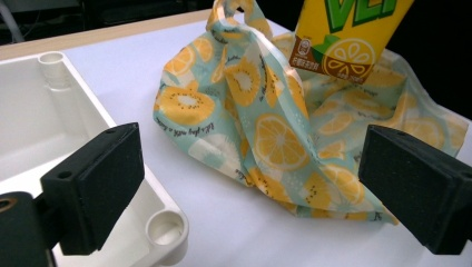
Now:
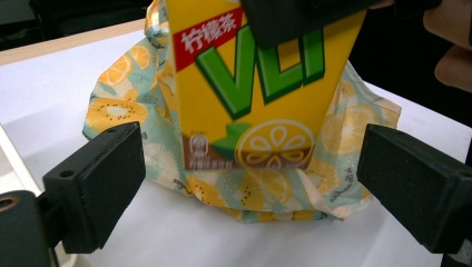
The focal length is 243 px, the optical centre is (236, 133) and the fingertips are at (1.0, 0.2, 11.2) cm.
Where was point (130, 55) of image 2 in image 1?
[194, 46]
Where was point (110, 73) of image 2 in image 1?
[175, 63]
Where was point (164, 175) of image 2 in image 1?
[227, 164]
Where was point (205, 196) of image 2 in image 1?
[269, 190]
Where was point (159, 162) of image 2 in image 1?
[223, 152]
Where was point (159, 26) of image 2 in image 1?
[226, 20]
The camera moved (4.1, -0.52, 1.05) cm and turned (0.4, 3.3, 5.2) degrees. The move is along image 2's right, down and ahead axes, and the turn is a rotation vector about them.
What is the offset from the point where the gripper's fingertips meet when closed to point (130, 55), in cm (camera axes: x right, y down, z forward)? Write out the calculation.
In image 1: (194, 46)
Lens distortion: small
Corrected for the turn = (194, 46) rotated by (-0.4, -3.3, -5.2) degrees = (172, 52)
Disparity in x = 172 - 130 = 42 px
Pixels from centre = 172 - 236 = -64 px
Depth = (focal length * move right - pixels from centre * move ahead) / disparity = (243 * 4.1 - (-64) * 1.05) / 42 = (996.3 - (-67.2)) / 42 = 1063.5 / 42 = 25.3 cm
Right of the camera = (x - centre x) * depth / focal length = (130 - 236) * 25.3 / 243 = -11.0 cm
Down from the camera = (y - centre y) * depth / focal length = (55 - 133) * 25.3 / 243 = -8.1 cm
Offset = (right, down, depth) - fingertips = (-11.0, -8.1, 25.3) - (1.0, 0.2, 11.2) = (-12.0, -8.3, 14.1) cm
Between the fingers? no
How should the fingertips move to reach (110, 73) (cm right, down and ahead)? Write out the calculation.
In image 1: (175, 63)
Lens distortion: small
Corrected for the turn = (175, 63) rotated by (-0.4, -3.3, -5.2) degrees = (154, 70)
Disparity in x = 154 - 110 = 44 px
Pixels from centre = 154 - 236 = -82 px
Depth = (focal length * move right - pixels from centre * move ahead) / disparity = (243 * 4.1 - (-82) * 1.05) / 44 = (996.3 - (-86.1)) / 44 = 1082.4 / 44 = 24.6 cm
Right of the camera = (x - centre x) * depth / focal length = (110 - 236) * 24.6 / 243 = -12.8 cm
Down from the camera = (y - centre y) * depth / focal length = (73 - 133) * 24.6 / 243 = -6.1 cm
Offset = (right, down, depth) - fingertips = (-12.8, -6.1, 24.6) - (1.0, 0.2, 11.2) = (-13.8, -6.3, 13.4) cm
Between the fingers? no
